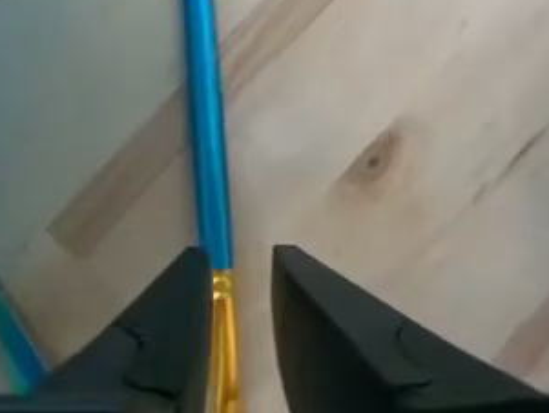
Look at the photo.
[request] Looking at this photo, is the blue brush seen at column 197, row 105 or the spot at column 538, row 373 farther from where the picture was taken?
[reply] spot at column 538, row 373
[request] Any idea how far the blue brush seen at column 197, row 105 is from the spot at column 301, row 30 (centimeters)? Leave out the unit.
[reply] 3.1
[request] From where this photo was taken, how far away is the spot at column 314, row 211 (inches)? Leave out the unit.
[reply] 5.9
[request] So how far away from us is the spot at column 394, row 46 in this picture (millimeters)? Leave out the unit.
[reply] 148
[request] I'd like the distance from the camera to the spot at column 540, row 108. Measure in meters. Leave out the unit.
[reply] 0.160
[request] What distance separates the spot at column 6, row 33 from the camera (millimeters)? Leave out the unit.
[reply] 124
